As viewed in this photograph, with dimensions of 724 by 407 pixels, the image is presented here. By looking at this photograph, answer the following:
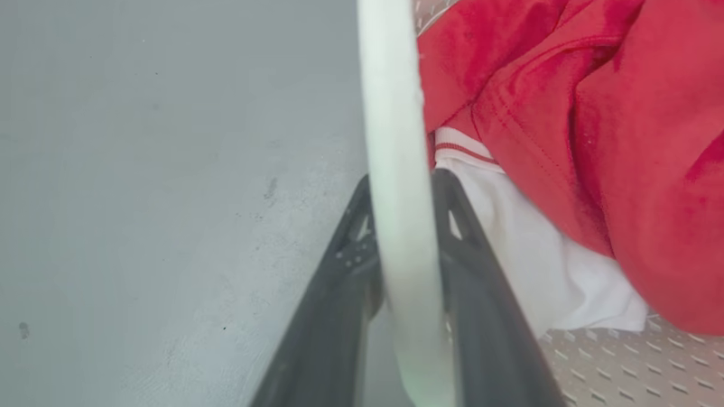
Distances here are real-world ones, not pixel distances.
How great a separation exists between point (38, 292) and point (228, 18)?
0.322 metres

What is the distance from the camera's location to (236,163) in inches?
17.47

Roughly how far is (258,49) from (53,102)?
0.210 metres

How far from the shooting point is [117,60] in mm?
461

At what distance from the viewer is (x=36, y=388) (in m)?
0.458

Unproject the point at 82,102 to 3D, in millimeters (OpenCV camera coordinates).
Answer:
(-277, -102, 463)

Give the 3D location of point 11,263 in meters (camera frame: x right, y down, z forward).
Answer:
(-0.336, 0.056, 0.465)

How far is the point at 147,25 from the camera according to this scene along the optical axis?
459 mm

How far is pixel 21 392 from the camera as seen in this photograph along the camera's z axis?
0.459 meters

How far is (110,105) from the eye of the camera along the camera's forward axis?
461mm

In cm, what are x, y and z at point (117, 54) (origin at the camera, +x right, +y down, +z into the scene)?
(-24.6, -15.1, 46.1)

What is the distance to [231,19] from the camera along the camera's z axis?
0.453 metres

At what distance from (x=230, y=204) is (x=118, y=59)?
19.1 centimetres

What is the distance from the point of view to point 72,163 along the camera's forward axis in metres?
0.464

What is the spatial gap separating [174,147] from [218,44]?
0.367 feet

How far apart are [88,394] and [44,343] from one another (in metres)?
0.065

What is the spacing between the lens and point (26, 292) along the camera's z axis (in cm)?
46.2

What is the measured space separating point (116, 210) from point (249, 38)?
0.212 meters
